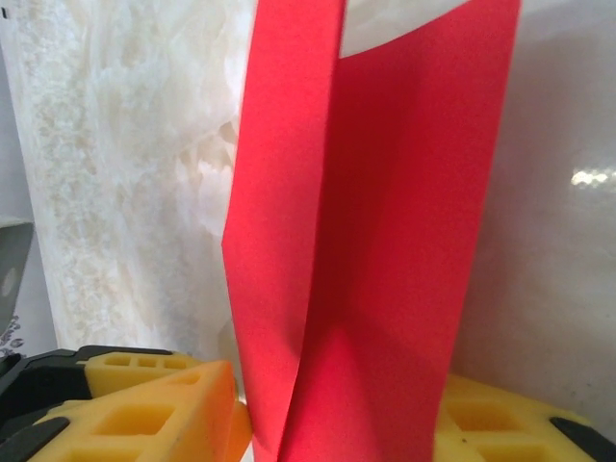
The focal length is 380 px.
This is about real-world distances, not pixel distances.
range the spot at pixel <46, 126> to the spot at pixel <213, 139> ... 30.7 cm.
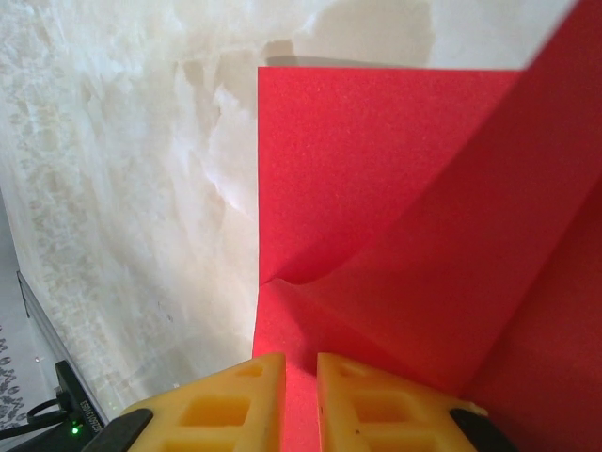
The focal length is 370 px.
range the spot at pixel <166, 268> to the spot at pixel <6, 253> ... 49.8 cm.
